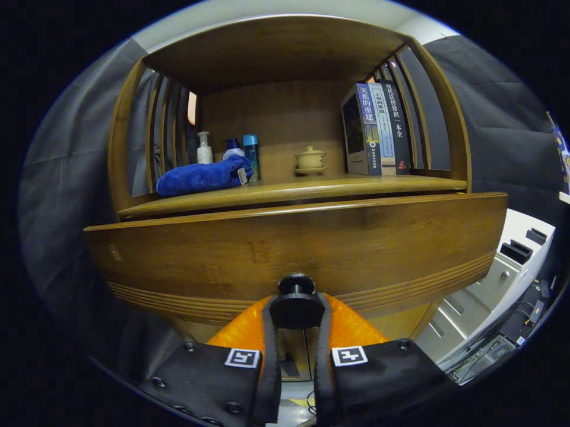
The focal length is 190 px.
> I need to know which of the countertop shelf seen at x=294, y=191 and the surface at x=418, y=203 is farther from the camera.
The countertop shelf seen at x=294, y=191
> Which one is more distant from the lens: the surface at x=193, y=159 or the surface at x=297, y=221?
The surface at x=193, y=159
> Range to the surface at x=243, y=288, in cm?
Roughly 17.3 centimeters
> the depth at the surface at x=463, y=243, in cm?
Roughly 15.6 centimeters
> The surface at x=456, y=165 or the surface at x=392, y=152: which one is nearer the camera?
The surface at x=456, y=165
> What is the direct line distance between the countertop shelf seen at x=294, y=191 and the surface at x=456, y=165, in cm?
Roughly 27.0 centimeters
